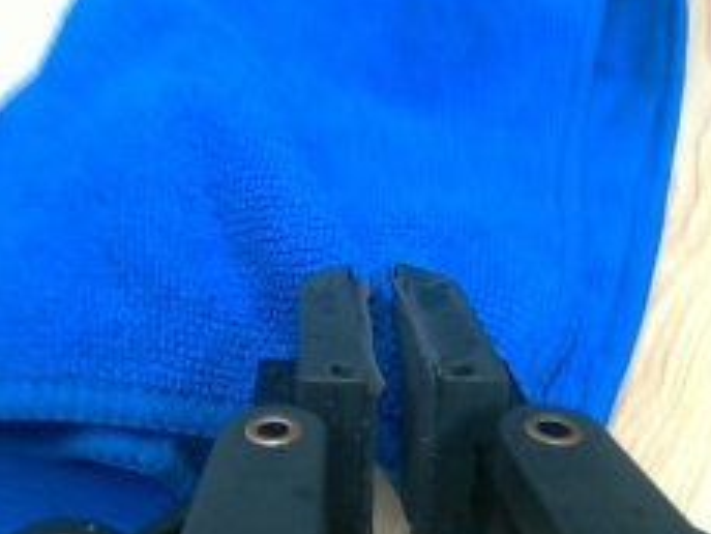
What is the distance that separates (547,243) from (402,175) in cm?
3.5

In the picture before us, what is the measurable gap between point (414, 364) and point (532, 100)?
0.110 meters

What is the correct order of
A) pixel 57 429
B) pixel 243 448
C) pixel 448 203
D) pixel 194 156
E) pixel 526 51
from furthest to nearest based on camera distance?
pixel 526 51
pixel 448 203
pixel 194 156
pixel 57 429
pixel 243 448

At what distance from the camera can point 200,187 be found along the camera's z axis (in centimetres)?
11.6

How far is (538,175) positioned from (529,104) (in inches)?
0.89

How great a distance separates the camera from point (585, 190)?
169 millimetres

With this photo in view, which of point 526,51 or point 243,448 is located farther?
point 526,51

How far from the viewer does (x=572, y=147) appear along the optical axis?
0.172 meters

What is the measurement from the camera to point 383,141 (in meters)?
0.164

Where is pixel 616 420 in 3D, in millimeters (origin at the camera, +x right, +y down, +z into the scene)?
(50, 30, 133)

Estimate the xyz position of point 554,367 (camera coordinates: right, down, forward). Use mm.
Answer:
(36, 18, 124)

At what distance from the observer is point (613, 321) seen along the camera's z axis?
140 mm

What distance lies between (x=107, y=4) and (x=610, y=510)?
155 mm

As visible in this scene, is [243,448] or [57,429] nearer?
[243,448]

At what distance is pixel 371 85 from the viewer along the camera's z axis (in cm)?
17.3

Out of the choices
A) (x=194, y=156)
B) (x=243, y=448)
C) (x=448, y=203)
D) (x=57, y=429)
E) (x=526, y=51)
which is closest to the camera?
(x=243, y=448)

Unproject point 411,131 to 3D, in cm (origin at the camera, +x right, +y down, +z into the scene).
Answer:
(1.3, -3.3, 16.8)

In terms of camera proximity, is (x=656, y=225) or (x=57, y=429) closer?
(x=57, y=429)

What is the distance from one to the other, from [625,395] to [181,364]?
0.297 feet

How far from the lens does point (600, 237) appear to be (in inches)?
6.23

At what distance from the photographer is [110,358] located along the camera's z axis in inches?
3.67

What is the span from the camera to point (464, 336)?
0.088m

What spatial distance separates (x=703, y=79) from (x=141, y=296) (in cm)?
18.0
